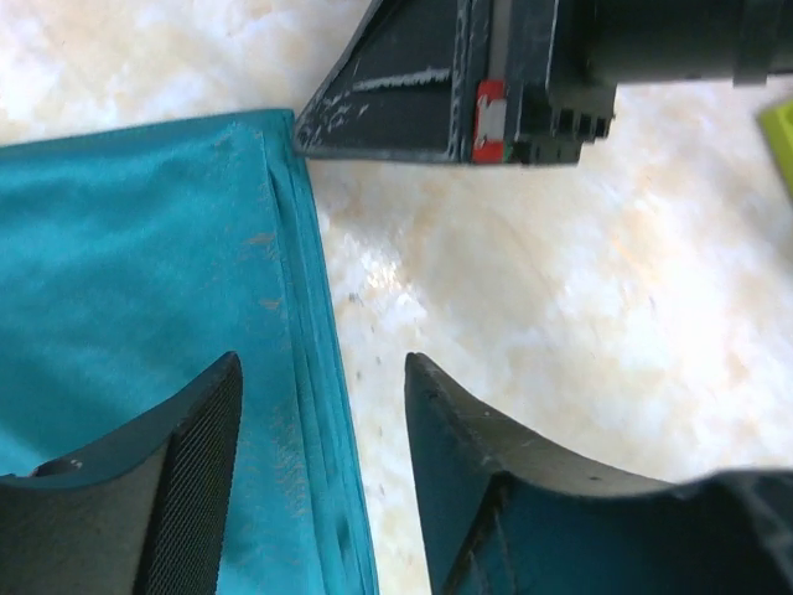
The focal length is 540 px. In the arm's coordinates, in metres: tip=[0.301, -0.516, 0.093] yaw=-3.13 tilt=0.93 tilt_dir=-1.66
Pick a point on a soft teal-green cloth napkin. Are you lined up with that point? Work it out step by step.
Soft teal-green cloth napkin: at (27, 279)
Where the gripper would land if lowered straight down: (300, 353)
Offset right in the image ~ -0.106 m
Offset up in the image ~ 0.029 m
Image right, in the arm's axes = (cos(yaw), sin(yaw)) = (cos(-3.13), sin(-3.13)) = (-1.000, -0.012)
Image up, in the arm's axes = (-sin(yaw), cos(yaw)) = (0.012, -1.000)
Move = offset right * image right + offset up * image up = -0.106 * (-1.000, -0.012) + 0.029 * (0.012, -1.000) = (0.106, -0.028) m
New position = tip + move = (0.301, -0.516) + (0.106, -0.028) = (0.407, -0.544) m
Length of the move = sqrt(0.106**2 + (-0.028)**2) = 0.110 m
Lined up (within 0.02 m)? 0.110 >= 0.02, so no
